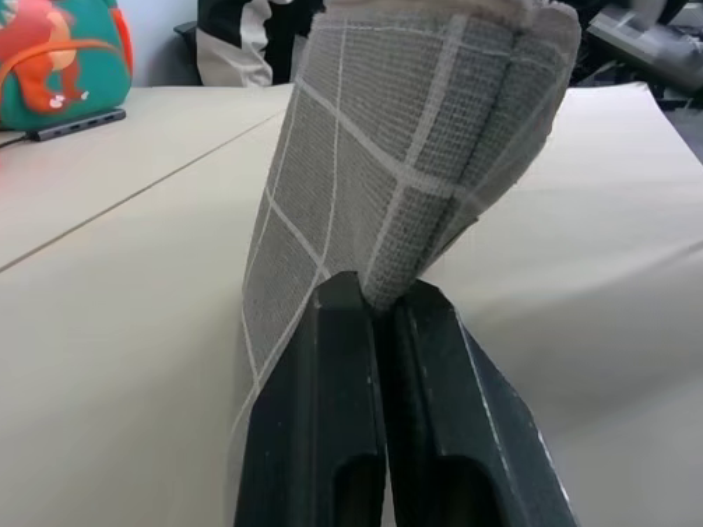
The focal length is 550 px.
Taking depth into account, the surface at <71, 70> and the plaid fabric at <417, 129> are 28 inches apart.
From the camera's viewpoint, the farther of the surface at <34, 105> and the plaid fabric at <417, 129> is the surface at <34, 105>.
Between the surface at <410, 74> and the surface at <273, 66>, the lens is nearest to the surface at <410, 74>.
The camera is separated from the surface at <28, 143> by 22 inches.
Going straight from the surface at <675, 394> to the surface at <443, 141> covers 7 inches.
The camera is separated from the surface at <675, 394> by 8 inches.
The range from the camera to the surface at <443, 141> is 3 inches.
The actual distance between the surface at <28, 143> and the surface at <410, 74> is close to 24 inches.
